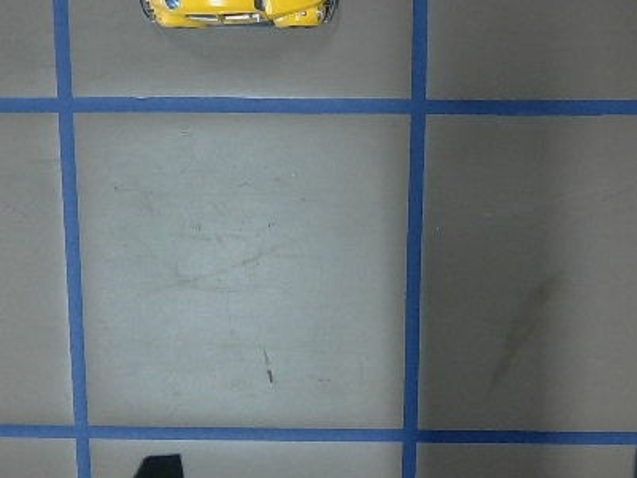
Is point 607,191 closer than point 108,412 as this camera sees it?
Yes

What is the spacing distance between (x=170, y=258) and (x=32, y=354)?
126 mm

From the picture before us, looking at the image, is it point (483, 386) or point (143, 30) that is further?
point (483, 386)

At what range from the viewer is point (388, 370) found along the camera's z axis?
535mm

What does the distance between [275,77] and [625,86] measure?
9.27 inches

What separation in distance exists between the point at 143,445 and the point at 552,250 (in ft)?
1.08

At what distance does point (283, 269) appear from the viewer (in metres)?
0.52

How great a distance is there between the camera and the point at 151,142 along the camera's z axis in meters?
0.51

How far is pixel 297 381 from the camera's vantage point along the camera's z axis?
54.0 cm

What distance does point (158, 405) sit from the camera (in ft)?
1.80

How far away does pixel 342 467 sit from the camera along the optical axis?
0.55 meters

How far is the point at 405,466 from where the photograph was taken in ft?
1.80

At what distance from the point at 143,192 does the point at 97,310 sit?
9.3 cm

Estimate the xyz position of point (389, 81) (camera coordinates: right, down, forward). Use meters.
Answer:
(0.048, -0.106, 0.492)

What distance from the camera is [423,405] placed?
539mm

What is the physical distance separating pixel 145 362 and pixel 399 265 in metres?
0.20

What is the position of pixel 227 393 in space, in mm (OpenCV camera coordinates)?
(-66, 112, 545)

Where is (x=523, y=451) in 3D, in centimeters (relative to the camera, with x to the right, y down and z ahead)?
(15.0, 15.6, 54.3)

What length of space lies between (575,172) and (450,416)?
197 millimetres

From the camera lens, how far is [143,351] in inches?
21.31

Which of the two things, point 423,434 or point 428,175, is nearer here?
point 428,175
